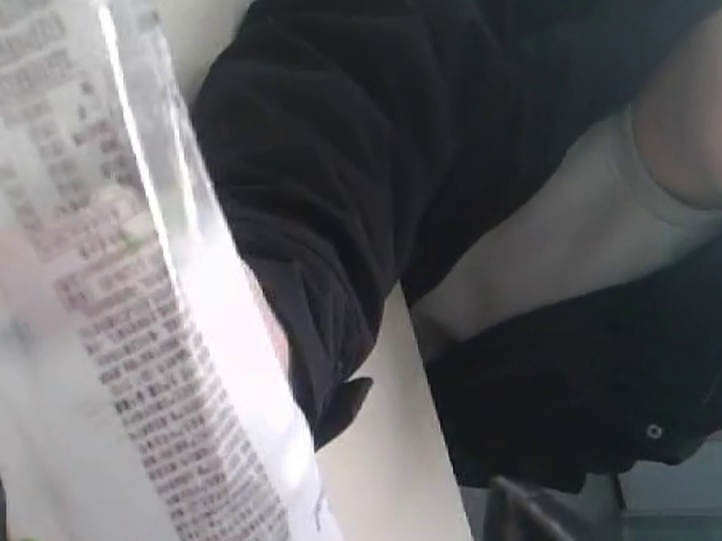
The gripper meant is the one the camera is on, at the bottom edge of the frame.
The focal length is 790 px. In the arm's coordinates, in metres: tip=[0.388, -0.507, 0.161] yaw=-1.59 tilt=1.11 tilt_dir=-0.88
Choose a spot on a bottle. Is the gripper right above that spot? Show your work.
Bottle: pixel (140, 424)
Spot straight below the gripper: (237, 532)
Error right in the image: about -0.018 m
Error up in the image: about 0.016 m
Image right, in the arm's axes = (cos(yaw), sin(yaw)) = (cos(-1.59), sin(-1.59)) = (-0.019, -1.000)
Image up, in the arm's axes = (-sin(yaw), cos(yaw)) = (1.000, -0.019)
Move = error right * image right + error up * image up = -0.018 * (-0.019, -1.000) + 0.016 * (1.000, -0.019) = (0.016, 0.018) m
Goal = tip + move = (0.388, -0.507) + (0.016, 0.018) = (0.404, -0.489) m
Length of the move = sqrt(0.016^2 + 0.018^2) = 0.024 m
Lined up (within 0.02 m)? 0.024 >= 0.02, so no
